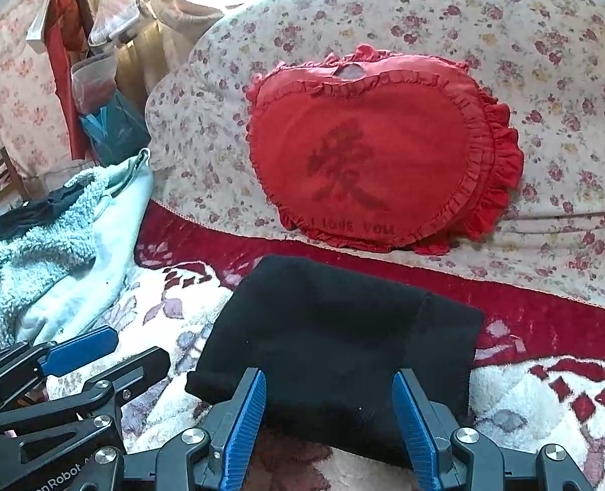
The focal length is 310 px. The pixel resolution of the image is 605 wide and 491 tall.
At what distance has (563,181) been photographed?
1.130 feet

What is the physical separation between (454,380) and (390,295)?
8.4 centimetres

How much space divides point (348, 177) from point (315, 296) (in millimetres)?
224

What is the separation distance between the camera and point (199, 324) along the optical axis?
1.104ft

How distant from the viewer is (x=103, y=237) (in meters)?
0.502

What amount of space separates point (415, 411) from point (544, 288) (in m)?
0.373

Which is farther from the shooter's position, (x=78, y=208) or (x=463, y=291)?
(x=78, y=208)

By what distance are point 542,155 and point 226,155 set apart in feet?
2.030

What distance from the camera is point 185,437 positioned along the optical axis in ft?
0.233

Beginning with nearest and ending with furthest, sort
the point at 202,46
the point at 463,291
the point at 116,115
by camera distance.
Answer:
the point at 463,291
the point at 202,46
the point at 116,115

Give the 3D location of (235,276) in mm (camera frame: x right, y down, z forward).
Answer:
(-87, 39, 394)

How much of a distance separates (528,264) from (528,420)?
30.5 centimetres

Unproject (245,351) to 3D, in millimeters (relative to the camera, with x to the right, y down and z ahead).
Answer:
(-46, 82, 232)

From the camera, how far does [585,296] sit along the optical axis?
29.6 centimetres

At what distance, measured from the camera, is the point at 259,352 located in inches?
9.10

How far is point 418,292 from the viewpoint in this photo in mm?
233

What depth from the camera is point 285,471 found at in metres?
0.192

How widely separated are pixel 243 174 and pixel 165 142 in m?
0.377

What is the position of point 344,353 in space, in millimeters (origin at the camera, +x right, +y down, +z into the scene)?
(32, 81, 222)

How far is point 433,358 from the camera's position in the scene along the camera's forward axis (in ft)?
0.637

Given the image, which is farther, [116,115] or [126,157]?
[126,157]

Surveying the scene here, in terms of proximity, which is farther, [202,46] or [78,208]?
[202,46]

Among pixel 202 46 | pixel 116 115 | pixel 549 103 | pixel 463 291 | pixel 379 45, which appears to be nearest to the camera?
pixel 463 291
